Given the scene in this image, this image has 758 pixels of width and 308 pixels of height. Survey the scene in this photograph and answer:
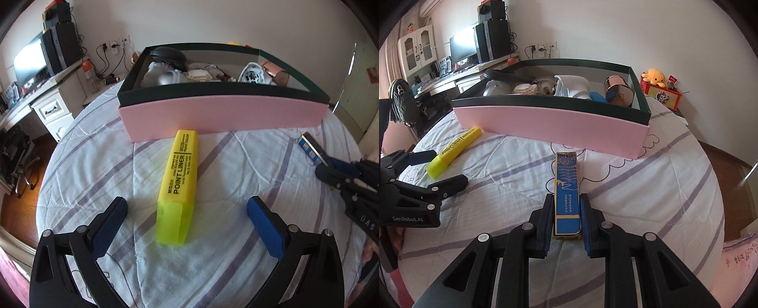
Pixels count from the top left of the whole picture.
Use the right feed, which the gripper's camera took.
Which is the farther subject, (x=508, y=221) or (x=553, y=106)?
(x=553, y=106)

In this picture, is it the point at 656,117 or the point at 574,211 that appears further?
the point at 656,117

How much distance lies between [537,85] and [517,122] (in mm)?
118

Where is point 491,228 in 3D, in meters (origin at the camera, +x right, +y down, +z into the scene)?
(-0.063, 0.057, 0.104)

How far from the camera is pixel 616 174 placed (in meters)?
0.136

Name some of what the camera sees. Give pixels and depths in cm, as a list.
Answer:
- pink storage box (553,123): 15.1 cm

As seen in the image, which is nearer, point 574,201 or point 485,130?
point 574,201

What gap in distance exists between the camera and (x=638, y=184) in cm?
12.7

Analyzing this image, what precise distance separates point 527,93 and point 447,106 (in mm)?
1828

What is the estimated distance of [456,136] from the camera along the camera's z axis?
0.191 m

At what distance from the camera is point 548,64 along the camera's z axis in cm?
30.3

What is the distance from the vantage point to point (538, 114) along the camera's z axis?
0.480 feet

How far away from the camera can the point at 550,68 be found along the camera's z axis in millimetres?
310

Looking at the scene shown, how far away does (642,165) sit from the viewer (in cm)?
14.3

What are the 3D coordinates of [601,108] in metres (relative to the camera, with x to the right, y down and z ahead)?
(0.033, -0.049, 0.124)

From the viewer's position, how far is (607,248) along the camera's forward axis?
0.062 metres

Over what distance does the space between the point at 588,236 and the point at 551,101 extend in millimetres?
120

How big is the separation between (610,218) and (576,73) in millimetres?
324
